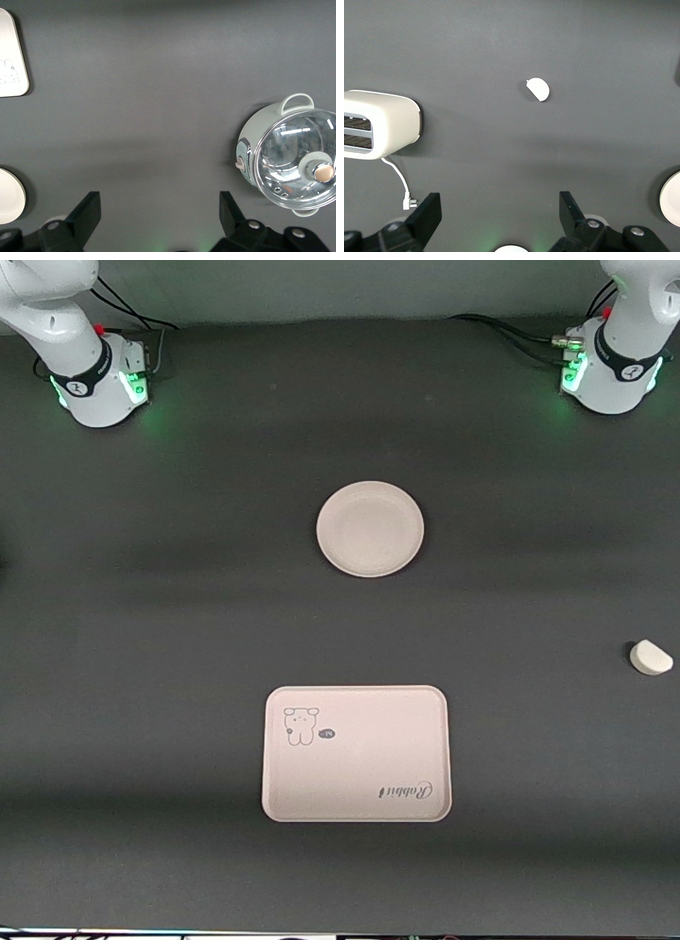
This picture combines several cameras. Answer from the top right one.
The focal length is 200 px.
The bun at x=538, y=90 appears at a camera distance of 533 millimetres.
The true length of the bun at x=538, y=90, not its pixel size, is 65 millimetres.
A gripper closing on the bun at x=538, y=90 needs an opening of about 46 millimetres.
